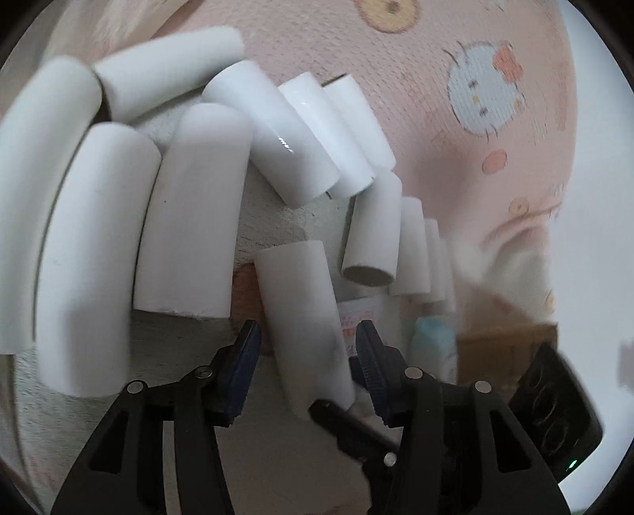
Give me the depth of pixel (121, 206). The camera sees pixel (121, 206) at a depth of 2.7 in.
Pixel (329, 127) or pixel (283, 128): which one is nearer the camera? In the comparison between pixel (329, 127) and pixel (283, 128), the closer to the camera is pixel (283, 128).
Camera-to-pixel (297, 122) range? The range from the camera to pixel (297, 122) is 5.0 in.
